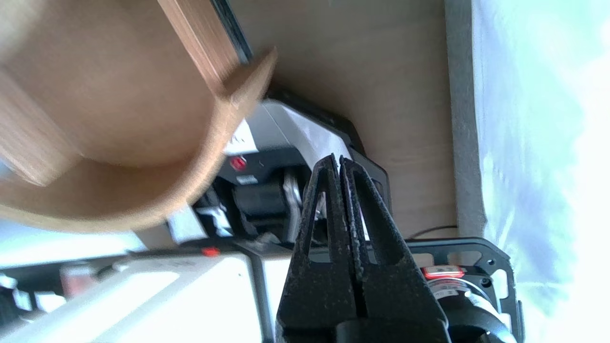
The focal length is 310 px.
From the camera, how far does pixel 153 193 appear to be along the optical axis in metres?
0.326

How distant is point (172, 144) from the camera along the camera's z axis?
37.2cm

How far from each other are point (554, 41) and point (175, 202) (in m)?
0.360

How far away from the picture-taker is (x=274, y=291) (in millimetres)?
393

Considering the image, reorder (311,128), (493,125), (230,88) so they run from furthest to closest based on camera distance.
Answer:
(311,128) → (493,125) → (230,88)

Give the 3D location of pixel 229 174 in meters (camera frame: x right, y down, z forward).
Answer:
(-0.196, 0.006, 0.784)

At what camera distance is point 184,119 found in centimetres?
35.4

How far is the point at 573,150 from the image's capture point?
0.276 m

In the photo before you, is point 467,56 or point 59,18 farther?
point 467,56

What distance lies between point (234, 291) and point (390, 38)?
0.630 meters

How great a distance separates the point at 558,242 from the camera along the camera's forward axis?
333 mm

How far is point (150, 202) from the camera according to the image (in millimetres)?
302

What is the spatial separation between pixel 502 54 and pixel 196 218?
762 mm

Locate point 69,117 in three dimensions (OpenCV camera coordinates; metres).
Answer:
(-0.283, -0.065, 0.364)

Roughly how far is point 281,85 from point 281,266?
558 millimetres

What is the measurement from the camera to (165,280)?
1.252 feet

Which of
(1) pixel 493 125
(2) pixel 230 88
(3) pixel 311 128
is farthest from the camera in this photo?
(3) pixel 311 128

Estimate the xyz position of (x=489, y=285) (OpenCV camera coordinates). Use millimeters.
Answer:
(195, 120, 324)

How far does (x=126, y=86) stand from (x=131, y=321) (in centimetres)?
23.9

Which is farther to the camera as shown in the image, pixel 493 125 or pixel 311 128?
pixel 311 128

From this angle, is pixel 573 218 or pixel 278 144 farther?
pixel 278 144

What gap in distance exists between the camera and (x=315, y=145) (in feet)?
2.207

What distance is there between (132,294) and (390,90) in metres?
0.691
